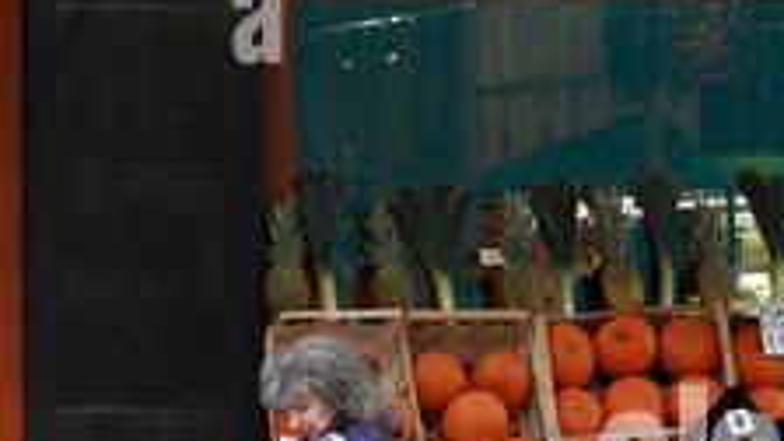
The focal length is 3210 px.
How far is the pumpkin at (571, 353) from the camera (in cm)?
1304.7
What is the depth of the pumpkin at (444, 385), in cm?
1288.3
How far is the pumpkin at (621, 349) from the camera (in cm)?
1310.9
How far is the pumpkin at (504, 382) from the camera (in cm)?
1296.9
